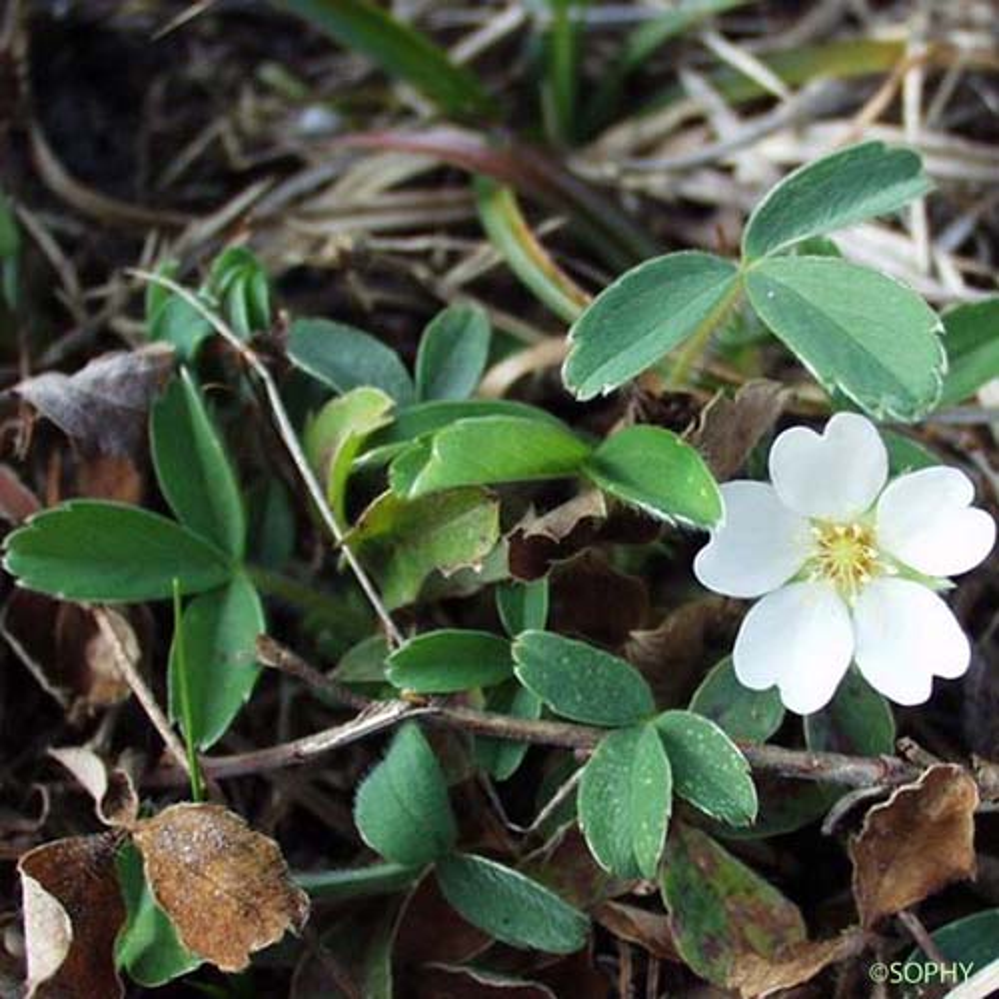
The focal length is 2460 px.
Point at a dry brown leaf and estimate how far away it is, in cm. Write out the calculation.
Position in the image: (218, 882)
Opposite edges: (154, 818), (276, 940)
Apparent span = √((276 − 154)² + (940 − 818)²) = 173 px
Actual span ≈ 1.1 cm
Depth = focal length × actual span / apparent span = 2460 × 1.1 / 173 = 15.6 cm
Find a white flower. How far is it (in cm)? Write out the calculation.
Position in the image: (846, 566)
Opposite edges: (830, 698), (834, 418)
Apparent span = √((834 − 830)² + (698 − 418)²) = 280 px
Actual span ≈ 1.9 cm
Depth = focal length × actual span / apparent span = 2460 × 1.9 / 280 = 16.7 cm
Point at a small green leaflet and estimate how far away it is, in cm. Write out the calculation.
Position in the image: (488, 456)
Opposite edges: (390, 470), (586, 444)
Apparent span = √((586 − 390)² + (470 − 444)²) = 198 px
Actual span ≈ 1.3 cm
Depth = focal length × actual span / apparent span = 2460 × 1.3 / 198 = 16.2 cm
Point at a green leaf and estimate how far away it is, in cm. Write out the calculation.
Position in the image: (438, 420)
Opposite edges: (368, 442), (544, 410)
Apparent span = √((544 − 368)² + (442 − 410)²) = 179 px
Actual span ≈ 1.3 cm
Depth = focal length × actual span / apparent span = 2460 × 1.3 / 179 = 17.9 cm
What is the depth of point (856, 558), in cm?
17.1
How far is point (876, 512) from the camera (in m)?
0.170
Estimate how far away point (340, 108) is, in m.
0.232
